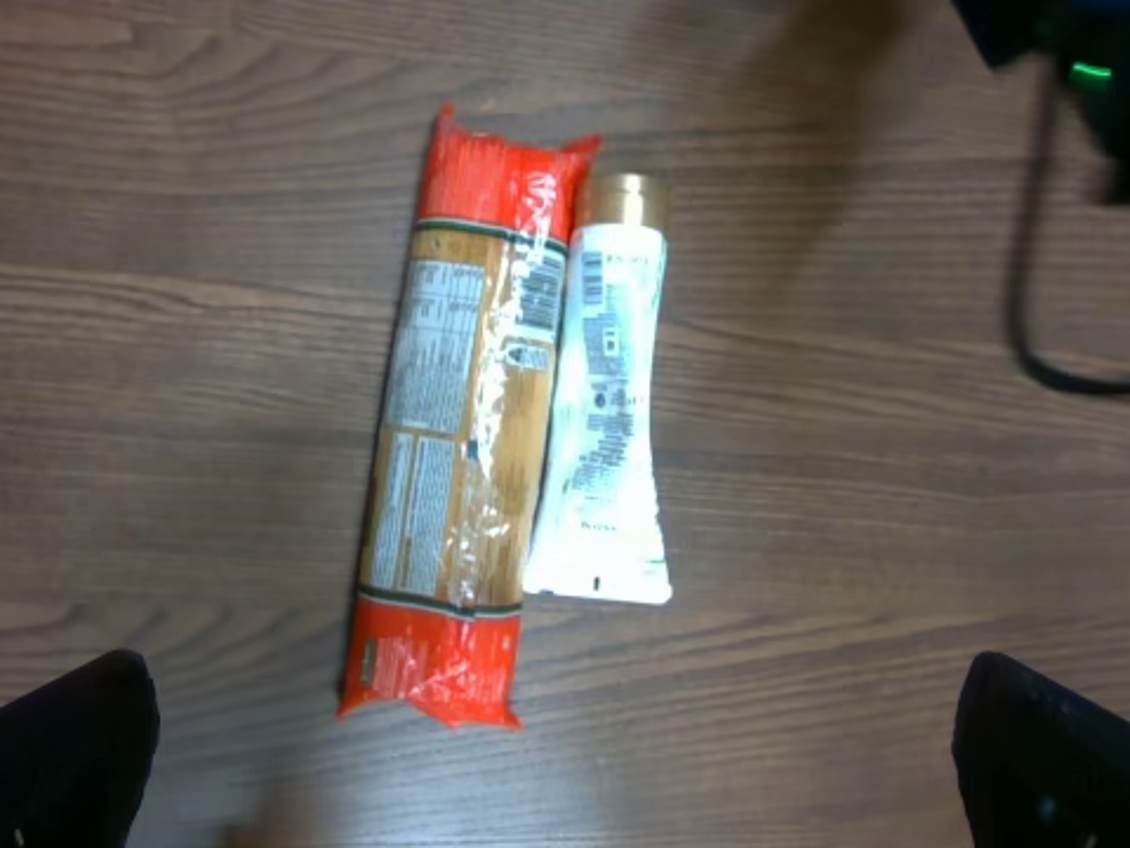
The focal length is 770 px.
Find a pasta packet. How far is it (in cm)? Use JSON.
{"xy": [434, 646], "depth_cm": 36.0}
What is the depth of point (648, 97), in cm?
41.6
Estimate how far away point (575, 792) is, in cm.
41.4
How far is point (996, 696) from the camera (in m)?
0.080
